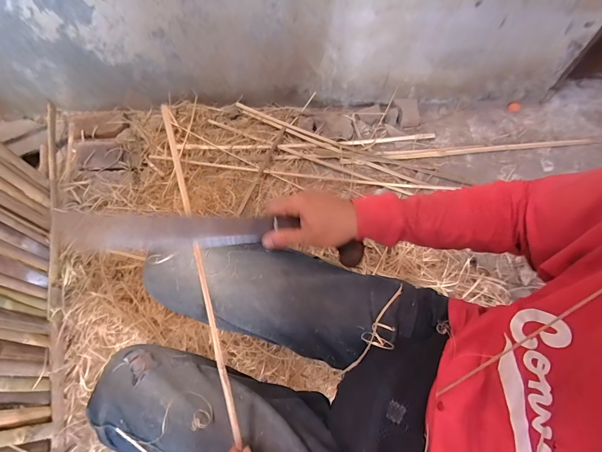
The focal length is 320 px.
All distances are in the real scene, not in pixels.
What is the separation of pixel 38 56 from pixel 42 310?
0.80 metres

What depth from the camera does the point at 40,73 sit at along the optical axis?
105.8cm

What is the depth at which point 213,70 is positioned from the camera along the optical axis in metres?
1.05

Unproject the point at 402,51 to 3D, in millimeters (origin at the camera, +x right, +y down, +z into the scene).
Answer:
(315, -542, 990)

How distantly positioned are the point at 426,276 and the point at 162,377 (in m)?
0.64

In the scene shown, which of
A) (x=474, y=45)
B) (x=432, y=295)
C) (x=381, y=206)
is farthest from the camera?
(x=474, y=45)

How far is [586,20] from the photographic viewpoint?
3.031ft

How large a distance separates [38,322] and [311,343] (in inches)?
26.85

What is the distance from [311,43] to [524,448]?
102.4 centimetres

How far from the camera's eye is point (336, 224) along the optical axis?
0.43 meters

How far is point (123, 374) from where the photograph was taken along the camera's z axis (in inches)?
17.19

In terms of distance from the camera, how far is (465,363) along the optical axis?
1.242 ft

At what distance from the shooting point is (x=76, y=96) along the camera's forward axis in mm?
1133

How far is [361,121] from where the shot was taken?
1.12 metres

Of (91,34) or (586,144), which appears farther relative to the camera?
(586,144)

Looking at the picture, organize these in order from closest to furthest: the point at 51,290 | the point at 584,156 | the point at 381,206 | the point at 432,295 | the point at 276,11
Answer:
the point at 381,206 < the point at 432,295 < the point at 51,290 < the point at 276,11 < the point at 584,156

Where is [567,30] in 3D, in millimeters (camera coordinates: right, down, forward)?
(792, -582, 951)

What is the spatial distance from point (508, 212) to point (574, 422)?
0.24m

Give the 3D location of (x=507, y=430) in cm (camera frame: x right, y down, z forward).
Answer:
(21.9, 21.8, 34.0)

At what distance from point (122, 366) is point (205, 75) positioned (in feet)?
3.06

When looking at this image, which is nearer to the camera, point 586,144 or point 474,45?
point 474,45

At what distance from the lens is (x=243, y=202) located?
978 mm

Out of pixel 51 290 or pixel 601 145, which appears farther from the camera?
pixel 601 145
